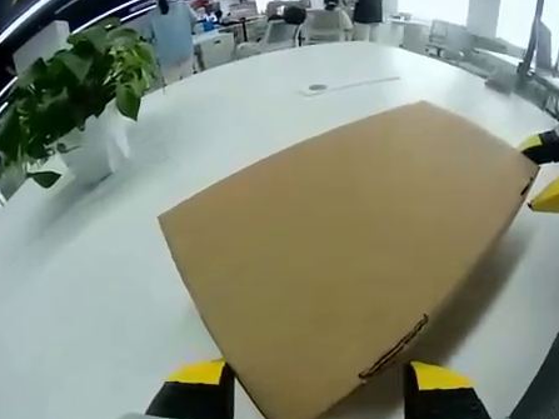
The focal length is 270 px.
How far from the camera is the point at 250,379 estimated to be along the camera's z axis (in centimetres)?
9.1

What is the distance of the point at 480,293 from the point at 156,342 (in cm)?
30.1

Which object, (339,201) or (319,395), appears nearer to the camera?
(319,395)

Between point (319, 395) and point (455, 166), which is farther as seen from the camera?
point (455, 166)

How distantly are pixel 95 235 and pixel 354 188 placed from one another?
365 mm

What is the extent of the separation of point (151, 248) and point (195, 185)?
10.8 cm

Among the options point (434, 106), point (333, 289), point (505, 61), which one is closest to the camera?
point (333, 289)

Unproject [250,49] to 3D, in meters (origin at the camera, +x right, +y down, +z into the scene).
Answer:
(-0.351, -1.628, 2.319)

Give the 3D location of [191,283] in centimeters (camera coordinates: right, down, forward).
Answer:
(-4.7, 3.7, 13.1)

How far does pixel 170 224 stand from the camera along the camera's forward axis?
16.5cm

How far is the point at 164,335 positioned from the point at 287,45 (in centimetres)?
275.1

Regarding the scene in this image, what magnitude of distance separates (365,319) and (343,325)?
0.41 inches

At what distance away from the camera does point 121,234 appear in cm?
31.2

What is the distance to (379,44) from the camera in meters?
1.019

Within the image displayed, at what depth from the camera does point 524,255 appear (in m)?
0.191

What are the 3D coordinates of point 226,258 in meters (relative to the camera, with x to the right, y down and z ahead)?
(-0.029, 0.026, 0.138)

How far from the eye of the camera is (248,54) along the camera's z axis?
94.73 inches

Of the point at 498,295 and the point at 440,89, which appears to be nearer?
the point at 498,295

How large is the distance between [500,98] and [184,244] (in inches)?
34.47

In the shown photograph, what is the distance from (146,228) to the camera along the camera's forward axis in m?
0.309

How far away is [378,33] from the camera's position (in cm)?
293.3

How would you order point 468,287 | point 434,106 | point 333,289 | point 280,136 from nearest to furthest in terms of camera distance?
point 333,289, point 468,287, point 434,106, point 280,136

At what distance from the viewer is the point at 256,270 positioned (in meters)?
0.129
